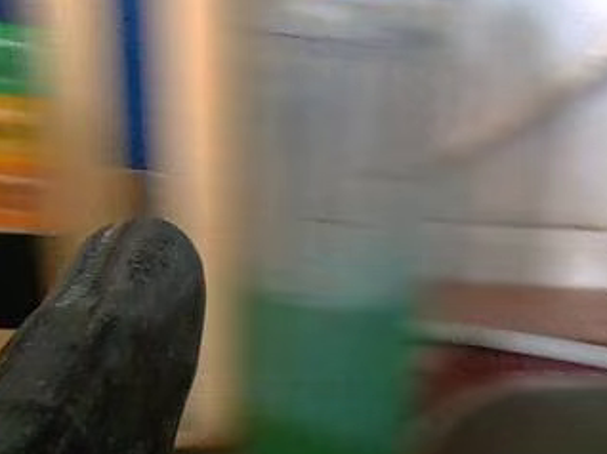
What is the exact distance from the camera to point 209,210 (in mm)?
230

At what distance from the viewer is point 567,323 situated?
39.3 centimetres

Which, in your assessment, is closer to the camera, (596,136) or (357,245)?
(357,245)

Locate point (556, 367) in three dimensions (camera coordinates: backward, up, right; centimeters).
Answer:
(-36.4, -6.9, 12.3)

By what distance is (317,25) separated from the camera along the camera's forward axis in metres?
0.209

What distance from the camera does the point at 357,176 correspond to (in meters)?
0.219

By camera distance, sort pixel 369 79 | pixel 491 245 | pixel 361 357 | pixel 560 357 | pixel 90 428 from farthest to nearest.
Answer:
pixel 491 245 > pixel 560 357 > pixel 361 357 > pixel 369 79 > pixel 90 428

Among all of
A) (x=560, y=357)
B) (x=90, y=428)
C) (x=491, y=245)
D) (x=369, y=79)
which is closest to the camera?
(x=90, y=428)

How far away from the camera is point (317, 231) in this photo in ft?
0.746

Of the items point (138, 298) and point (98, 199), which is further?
point (98, 199)

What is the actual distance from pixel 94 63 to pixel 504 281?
28.7 centimetres

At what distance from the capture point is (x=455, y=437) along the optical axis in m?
0.325

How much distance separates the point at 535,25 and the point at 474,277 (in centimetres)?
14.3

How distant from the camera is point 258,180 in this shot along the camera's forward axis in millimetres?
228

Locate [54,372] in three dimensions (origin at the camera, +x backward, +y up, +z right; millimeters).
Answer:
(-70, -13, -21)

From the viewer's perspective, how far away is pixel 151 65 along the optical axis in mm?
214

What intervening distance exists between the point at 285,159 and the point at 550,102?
0.223m

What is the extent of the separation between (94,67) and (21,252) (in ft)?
0.197

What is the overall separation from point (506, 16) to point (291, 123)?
20.9cm

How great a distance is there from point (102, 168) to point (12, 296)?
50 millimetres

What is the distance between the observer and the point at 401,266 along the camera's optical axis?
9.12 inches

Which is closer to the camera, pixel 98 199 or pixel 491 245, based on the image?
pixel 98 199

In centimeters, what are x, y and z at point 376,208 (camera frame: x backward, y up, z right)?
(-22.2, 0.5, 2.1)
